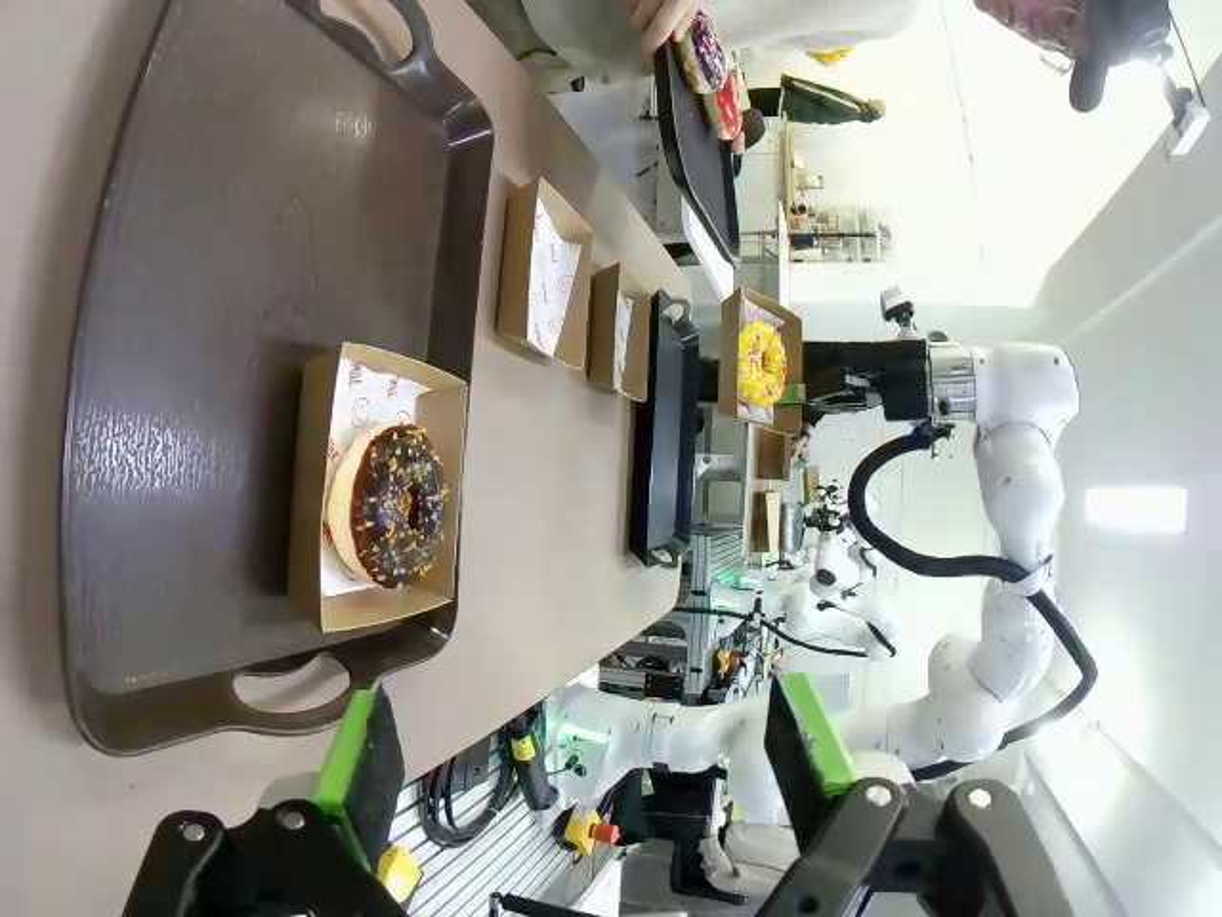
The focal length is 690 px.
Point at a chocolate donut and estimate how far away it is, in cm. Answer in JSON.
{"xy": [388, 495], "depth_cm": 37.0}
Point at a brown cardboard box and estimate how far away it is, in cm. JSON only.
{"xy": [443, 405], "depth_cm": 44.4}
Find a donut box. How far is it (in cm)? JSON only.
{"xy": [527, 291], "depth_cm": 54.7}
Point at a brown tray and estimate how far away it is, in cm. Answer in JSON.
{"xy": [294, 209], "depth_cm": 32.8}
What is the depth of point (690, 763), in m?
1.057
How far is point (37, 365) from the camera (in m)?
0.197
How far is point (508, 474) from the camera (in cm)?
60.4
